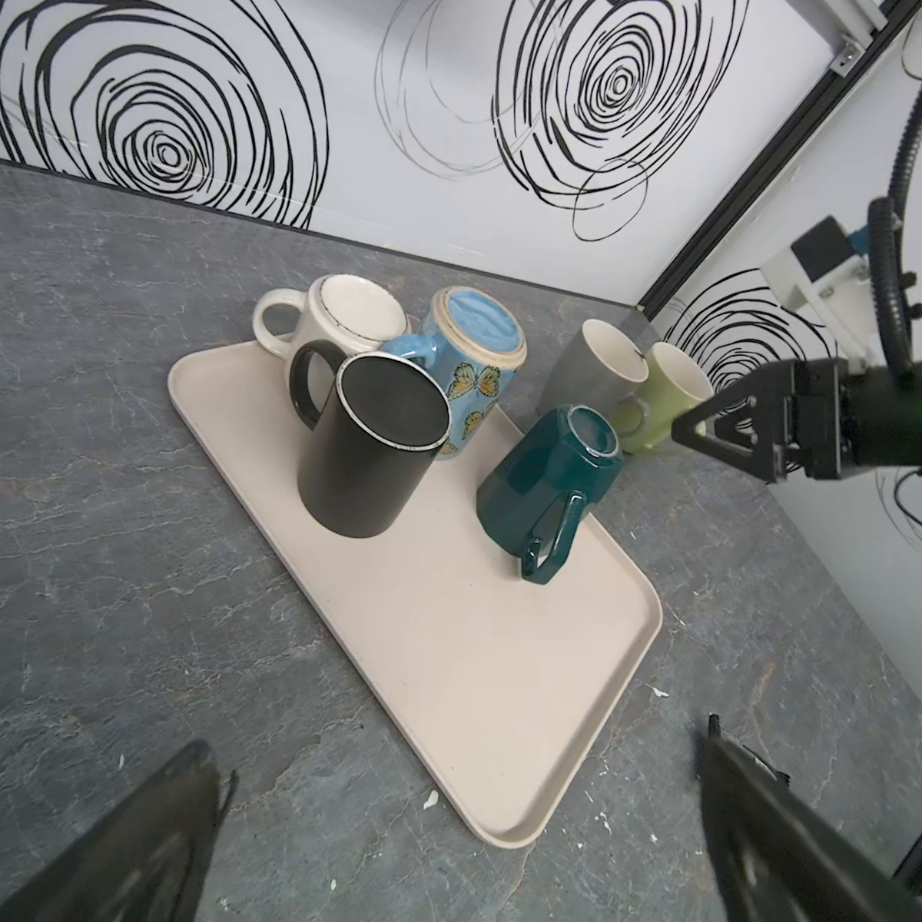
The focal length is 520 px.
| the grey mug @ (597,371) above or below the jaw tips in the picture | Above |
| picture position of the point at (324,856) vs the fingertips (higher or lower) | Lower |
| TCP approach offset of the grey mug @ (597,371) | 0.42 m |
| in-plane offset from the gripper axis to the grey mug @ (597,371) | Right 0.13 m and down 0.06 m |
